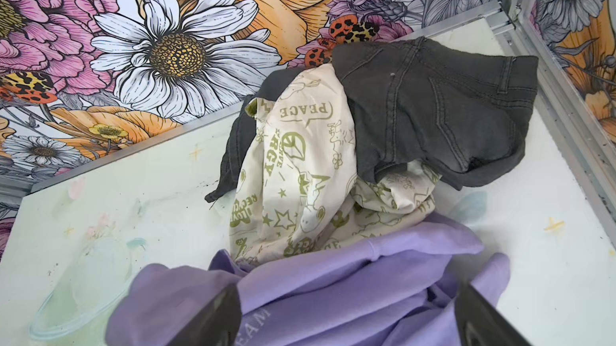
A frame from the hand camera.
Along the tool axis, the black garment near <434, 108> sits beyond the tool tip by 206 millimetres.
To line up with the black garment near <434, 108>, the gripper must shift right.
